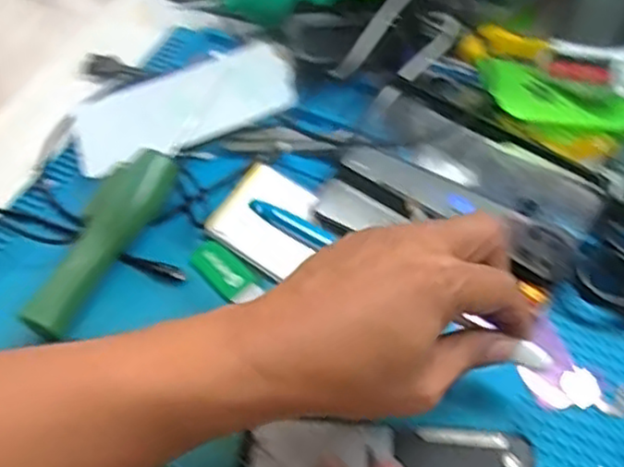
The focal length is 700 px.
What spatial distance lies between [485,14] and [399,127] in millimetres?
119

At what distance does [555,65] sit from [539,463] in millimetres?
277

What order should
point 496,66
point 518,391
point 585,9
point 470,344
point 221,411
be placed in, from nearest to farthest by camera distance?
point 221,411, point 470,344, point 518,391, point 496,66, point 585,9

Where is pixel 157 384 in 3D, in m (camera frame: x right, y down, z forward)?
(-0.065, 0.064, 0.297)

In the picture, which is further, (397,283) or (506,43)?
(506,43)

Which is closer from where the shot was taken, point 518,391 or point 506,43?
point 518,391

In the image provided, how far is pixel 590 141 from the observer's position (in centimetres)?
47.5

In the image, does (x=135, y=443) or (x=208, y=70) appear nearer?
(x=135, y=443)

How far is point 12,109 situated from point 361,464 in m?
0.388

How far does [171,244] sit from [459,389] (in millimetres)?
208

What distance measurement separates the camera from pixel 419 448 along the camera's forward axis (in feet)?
1.263

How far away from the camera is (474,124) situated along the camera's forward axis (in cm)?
45.1

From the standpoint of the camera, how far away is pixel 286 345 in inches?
12.02

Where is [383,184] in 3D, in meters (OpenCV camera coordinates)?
(0.048, -0.033, 0.468)

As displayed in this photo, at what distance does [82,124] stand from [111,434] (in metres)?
0.297

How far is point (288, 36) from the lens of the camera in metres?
0.535

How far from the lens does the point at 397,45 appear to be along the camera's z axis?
1.732 ft

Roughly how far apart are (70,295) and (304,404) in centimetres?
19.3

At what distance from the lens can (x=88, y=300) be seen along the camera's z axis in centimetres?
43.7

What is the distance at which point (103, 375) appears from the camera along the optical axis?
0.302 m

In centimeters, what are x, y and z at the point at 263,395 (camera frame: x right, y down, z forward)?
(-2.1, 7.0, 30.2)

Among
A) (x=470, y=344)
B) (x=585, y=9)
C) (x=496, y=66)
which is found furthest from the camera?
(x=585, y=9)

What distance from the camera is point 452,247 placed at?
0.340 m
